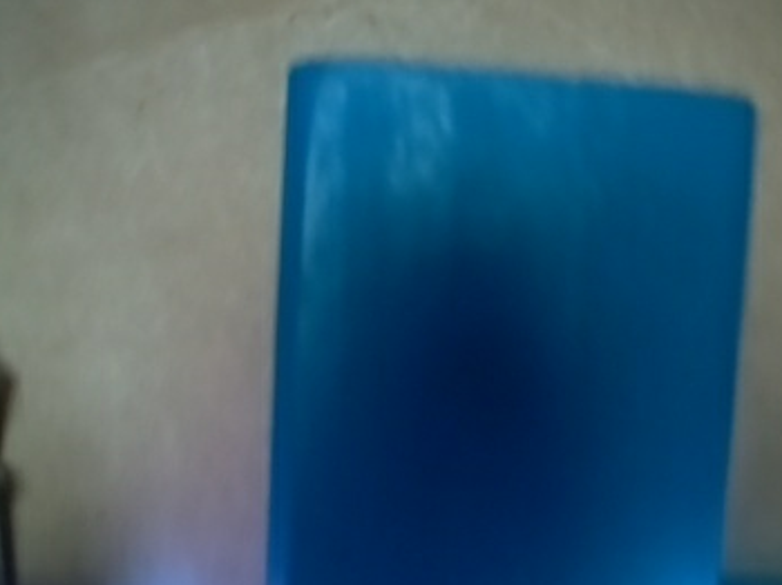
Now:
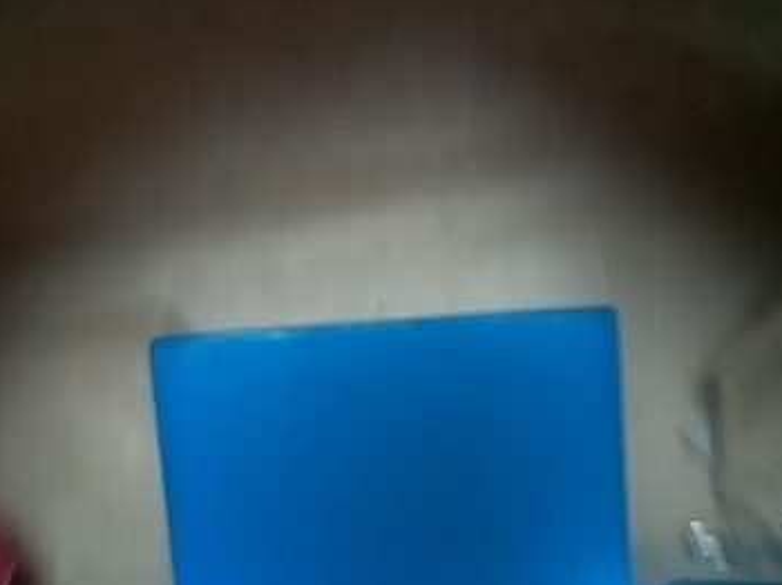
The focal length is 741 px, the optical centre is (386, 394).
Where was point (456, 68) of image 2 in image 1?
out of view
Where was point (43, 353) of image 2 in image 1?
out of view
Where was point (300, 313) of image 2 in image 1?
[213, 125]
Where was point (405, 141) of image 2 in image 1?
out of view
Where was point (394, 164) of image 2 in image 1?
out of view
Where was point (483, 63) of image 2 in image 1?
out of view
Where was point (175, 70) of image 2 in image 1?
out of view
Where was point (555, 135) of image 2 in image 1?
out of view
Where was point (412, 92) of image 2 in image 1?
out of view
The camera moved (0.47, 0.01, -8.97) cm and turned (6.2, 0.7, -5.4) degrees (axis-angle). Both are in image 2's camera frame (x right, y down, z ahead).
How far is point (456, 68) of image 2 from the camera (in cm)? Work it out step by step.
Same point in image 1: out of view, so can't triangulate
Estimated depth ≈ 14.3 cm
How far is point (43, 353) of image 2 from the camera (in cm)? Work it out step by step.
Same point in image 1: out of view, so can't triangulate
Estimated depth ≈ 14.8 cm
